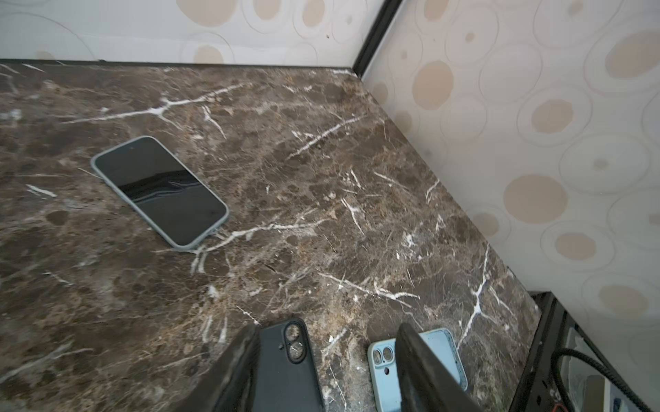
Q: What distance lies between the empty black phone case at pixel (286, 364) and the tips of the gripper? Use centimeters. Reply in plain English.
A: Right now, the empty black phone case at pixel (286, 364) is 19.7 centimeters from the gripper tips.
